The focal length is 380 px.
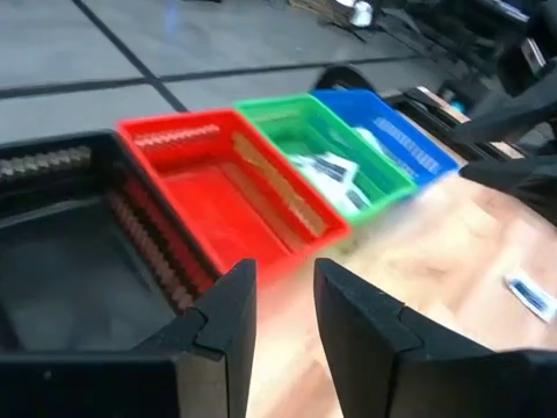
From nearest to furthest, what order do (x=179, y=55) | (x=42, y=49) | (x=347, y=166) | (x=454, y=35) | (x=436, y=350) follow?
(x=436, y=350), (x=347, y=166), (x=42, y=49), (x=179, y=55), (x=454, y=35)

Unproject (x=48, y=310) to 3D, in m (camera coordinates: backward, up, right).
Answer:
(-0.206, -0.058, -0.133)

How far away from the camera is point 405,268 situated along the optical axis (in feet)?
1.184

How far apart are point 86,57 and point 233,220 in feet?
6.956

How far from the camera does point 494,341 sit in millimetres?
337

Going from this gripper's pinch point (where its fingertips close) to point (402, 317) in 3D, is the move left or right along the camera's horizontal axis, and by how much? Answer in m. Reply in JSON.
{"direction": "right", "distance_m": 0.020}

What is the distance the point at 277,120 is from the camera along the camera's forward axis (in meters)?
0.390

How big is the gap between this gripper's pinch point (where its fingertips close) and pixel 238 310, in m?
0.039

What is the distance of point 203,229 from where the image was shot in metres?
0.295

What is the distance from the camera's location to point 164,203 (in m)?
0.226

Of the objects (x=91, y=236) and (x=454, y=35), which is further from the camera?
(x=454, y=35)

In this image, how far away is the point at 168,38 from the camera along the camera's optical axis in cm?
251.7

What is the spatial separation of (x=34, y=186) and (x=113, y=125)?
5.224ft

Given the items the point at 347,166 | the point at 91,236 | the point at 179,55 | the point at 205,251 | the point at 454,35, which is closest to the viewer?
the point at 205,251

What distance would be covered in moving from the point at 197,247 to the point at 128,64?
7.269ft

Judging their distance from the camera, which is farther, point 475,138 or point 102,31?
point 102,31

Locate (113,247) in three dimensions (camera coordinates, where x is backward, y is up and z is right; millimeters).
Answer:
(-251, -27, -114)

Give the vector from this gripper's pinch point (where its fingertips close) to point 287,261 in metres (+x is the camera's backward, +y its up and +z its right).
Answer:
(-0.120, -0.012, 0.002)

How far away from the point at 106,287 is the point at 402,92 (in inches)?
22.80

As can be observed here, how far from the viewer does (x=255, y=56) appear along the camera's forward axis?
2.832m

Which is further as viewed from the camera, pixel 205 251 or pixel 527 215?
pixel 527 215

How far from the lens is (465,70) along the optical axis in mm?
4373

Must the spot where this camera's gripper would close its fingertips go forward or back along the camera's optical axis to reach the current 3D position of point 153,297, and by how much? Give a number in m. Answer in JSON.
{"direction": "forward", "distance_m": 0.128}

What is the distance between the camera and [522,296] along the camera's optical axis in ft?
1.307

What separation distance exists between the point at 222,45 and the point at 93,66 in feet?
3.554

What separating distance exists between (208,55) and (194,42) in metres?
0.183

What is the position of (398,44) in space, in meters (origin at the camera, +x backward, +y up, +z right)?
(-4.538, 1.938, 1.406)
